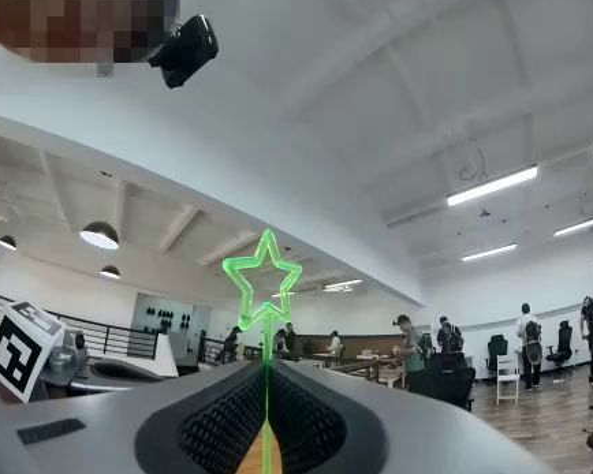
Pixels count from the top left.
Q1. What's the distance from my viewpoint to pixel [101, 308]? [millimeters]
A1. Approx. 4263 mm

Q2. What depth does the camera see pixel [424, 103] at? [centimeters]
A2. Approx. 204.5 cm

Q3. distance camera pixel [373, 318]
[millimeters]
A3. Approx. 5773 mm

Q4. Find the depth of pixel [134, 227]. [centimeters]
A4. Approx. 454.9 cm

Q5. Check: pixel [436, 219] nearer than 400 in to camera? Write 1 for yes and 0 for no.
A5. 1

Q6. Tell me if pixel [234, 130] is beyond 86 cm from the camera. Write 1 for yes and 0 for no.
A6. 1

